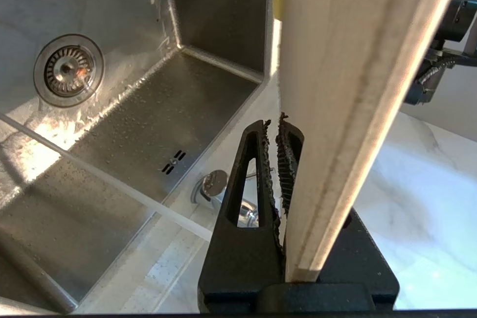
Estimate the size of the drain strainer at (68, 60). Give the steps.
Real span ≈ 11.1 cm
Opposite edges: (68, 34), (68, 106)
Span in pixels = 106 - 34 = 72 px
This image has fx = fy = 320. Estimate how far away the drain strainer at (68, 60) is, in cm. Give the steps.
Distance from the camera = focal length × real span / span in pixels = 320 × 11.1 / 72 = 49.3 cm
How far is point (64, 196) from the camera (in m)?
0.487
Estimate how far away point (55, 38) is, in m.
0.441
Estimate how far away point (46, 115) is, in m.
0.477
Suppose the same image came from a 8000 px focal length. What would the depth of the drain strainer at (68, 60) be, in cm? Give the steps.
Distance from the camera = focal length × real span / span in pixels = 8000 × 11.1 / 72 = 1233.3 cm
